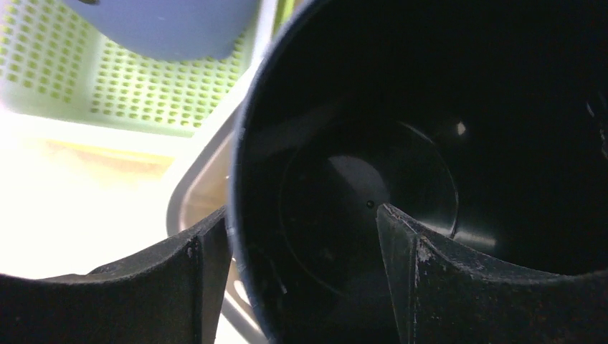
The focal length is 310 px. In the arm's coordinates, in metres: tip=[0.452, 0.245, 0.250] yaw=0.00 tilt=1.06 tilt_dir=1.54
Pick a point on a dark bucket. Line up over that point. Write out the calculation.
Dark bucket: at (431, 108)
Spot straight below the gripper: (298, 220)
Error right in the picture ~ 0.097 m
Error up in the picture ~ 0.080 m
Picture right, in the arm's axes = (cos(yaw), sin(yaw)) = (cos(0.00), sin(0.00)) = (1.000, 0.000)
Picture up, in the arm's axes = (-sin(yaw), cos(yaw)) = (0.000, 1.000)
Move = error right * picture right + error up * picture up = 0.097 * (1.000, 0.000) + 0.080 * (0.000, 1.000) = (0.097, 0.080) m
New position = tip + move = (0.452, 0.245) + (0.097, 0.080) = (0.549, 0.325) m
Length of the move = sqrt(0.097**2 + 0.080**2) = 0.126 m
Already lined up (within 0.02 m)? 0.126 >= 0.02, so no
